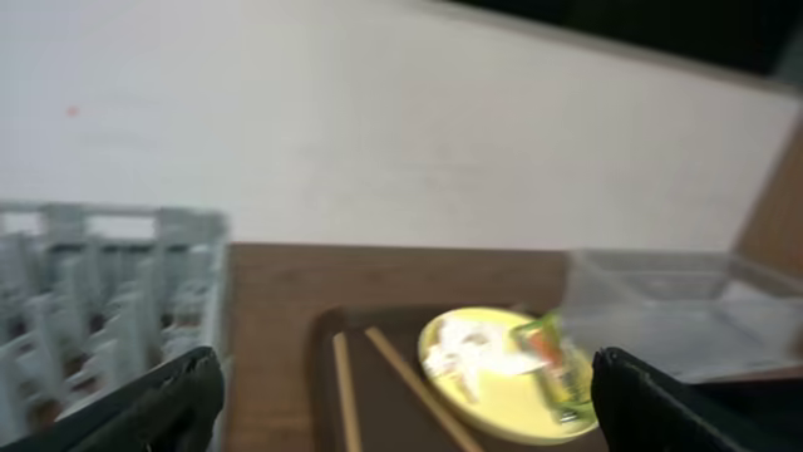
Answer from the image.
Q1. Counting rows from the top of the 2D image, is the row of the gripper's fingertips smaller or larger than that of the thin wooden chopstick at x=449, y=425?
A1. Smaller.

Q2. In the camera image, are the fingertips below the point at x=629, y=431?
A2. No.

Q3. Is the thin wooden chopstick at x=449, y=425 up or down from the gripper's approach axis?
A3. Down.

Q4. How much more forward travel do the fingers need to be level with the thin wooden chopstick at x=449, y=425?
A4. 16.4 centimeters.

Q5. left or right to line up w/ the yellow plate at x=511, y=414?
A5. Right.

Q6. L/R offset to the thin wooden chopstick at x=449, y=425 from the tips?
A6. Right by 3.8 centimeters.

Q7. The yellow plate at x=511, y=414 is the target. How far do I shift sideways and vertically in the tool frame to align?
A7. Right by 9.6 centimeters, then down by 24.0 centimeters.

